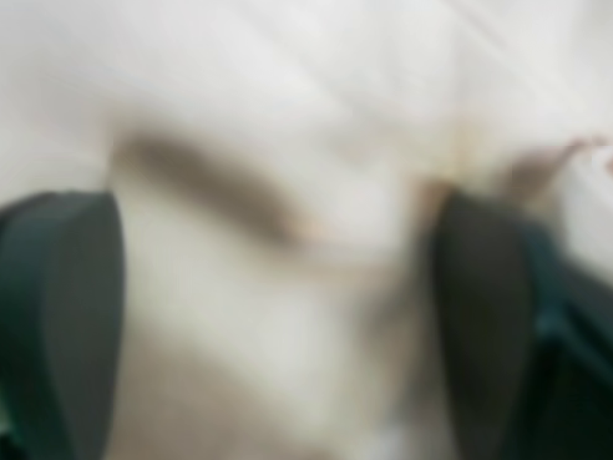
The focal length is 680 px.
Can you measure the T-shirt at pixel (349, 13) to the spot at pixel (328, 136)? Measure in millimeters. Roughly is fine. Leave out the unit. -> 28
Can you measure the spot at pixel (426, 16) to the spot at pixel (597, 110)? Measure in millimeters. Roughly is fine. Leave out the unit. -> 43
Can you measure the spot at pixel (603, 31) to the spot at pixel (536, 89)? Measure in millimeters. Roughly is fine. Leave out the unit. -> 19
